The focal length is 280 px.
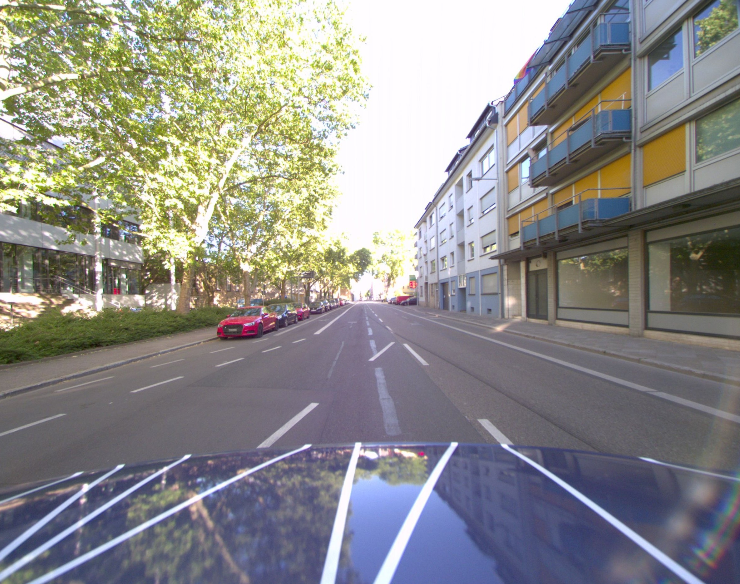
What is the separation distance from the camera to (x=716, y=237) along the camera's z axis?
25.3ft

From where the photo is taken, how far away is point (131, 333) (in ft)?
34.3

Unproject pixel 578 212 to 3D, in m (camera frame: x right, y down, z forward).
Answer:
(6.92, -2.62, 9.85)

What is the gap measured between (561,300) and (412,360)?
374 inches

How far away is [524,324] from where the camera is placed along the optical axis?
15.0 metres

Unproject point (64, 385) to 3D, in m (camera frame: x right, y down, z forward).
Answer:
(-6.80, 2.08, 5.99)

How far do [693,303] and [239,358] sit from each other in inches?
752

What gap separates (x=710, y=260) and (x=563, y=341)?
31.6 ft

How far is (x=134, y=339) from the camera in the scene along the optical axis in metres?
10.4

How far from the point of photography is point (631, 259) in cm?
954

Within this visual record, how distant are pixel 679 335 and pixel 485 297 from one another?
12200 mm

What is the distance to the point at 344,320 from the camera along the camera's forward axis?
20874 mm

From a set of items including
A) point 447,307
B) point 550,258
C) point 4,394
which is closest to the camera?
point 4,394

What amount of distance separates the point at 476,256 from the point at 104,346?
71.3ft

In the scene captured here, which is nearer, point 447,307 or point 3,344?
point 3,344

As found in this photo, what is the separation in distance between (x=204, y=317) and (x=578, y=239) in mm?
17790

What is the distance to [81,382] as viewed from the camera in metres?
6.34

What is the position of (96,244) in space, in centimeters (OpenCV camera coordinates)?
(-1830, -313, 1835)

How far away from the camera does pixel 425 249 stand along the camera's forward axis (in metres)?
40.5

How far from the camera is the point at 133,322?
443 inches

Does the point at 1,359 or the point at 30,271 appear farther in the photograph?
the point at 30,271

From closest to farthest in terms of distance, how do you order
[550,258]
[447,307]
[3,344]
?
[3,344] → [550,258] → [447,307]

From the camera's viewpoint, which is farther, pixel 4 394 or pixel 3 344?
pixel 3 344
